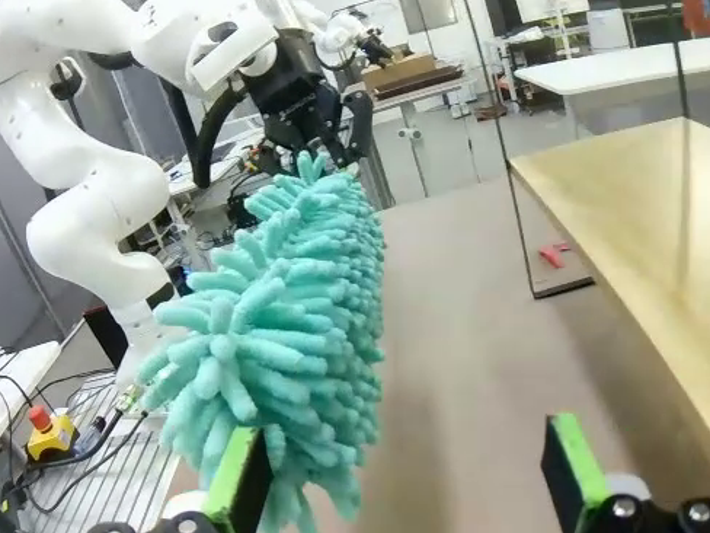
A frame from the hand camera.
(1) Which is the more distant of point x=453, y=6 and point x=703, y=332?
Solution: point x=453, y=6
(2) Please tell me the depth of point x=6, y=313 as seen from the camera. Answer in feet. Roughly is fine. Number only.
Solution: 10
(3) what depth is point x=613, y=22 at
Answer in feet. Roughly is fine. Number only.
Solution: 14
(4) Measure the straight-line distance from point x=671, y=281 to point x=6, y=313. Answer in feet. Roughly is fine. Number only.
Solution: 13
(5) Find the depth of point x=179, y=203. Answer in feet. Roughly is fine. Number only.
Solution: 8
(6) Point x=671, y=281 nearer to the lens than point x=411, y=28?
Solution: yes
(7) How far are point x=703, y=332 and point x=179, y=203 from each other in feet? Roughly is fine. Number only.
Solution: 8
